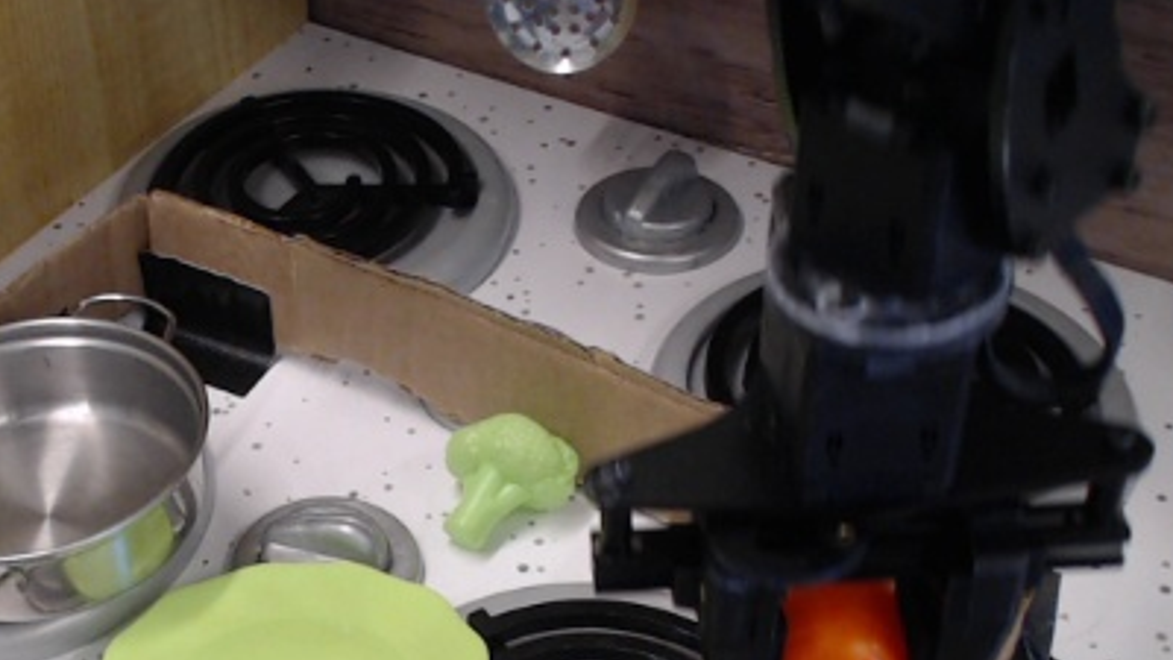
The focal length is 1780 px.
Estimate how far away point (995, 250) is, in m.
0.285
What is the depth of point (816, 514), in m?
0.328
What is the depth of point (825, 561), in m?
0.346
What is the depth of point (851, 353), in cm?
29.4
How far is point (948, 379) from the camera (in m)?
0.306
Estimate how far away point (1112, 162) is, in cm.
28.7
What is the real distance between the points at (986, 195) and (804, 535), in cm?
8.5
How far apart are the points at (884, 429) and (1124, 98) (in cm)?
6.6
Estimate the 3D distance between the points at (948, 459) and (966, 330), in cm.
3.5
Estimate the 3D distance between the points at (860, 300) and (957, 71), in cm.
3.8
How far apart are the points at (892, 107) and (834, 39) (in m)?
0.026
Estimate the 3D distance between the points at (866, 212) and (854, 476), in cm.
5.5
